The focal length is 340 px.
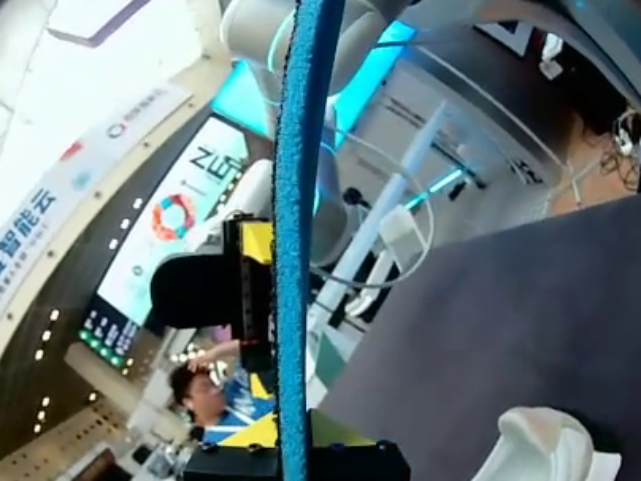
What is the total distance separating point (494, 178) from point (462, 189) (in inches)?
26.24

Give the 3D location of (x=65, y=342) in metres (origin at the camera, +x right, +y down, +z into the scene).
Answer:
(-5.863, 2.168, 5.840)

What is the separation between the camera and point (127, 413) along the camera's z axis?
19.070 feet

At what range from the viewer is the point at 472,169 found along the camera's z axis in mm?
2981

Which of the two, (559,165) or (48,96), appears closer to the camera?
(559,165)

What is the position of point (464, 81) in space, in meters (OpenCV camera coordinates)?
(0.771, -0.867, 1.543)

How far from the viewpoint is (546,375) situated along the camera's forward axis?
0.964 feet

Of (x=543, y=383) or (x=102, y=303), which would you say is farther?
(x=102, y=303)

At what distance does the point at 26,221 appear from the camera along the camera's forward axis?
5206 millimetres

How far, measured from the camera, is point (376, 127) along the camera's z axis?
4051mm

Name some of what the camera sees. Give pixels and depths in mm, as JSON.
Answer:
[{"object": "insole", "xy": [297, 197], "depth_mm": 67}]

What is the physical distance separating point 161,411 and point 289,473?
304.40 inches

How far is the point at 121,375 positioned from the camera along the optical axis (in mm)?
6038

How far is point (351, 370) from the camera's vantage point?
0.925 meters

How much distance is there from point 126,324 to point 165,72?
5.503 m

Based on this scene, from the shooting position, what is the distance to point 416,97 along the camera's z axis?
3.201m

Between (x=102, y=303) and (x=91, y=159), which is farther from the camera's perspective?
(x=102, y=303)

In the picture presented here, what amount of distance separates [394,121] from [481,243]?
3.469 meters
